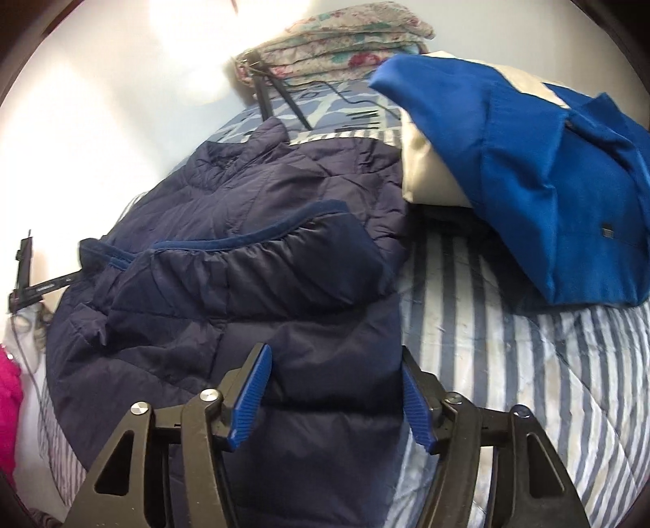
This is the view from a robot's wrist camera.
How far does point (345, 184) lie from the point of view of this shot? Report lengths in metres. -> 0.222 m.
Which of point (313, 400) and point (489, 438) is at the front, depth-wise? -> Point (489, 438).
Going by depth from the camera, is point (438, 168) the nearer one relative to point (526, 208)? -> No.
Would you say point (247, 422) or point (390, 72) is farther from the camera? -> Point (390, 72).
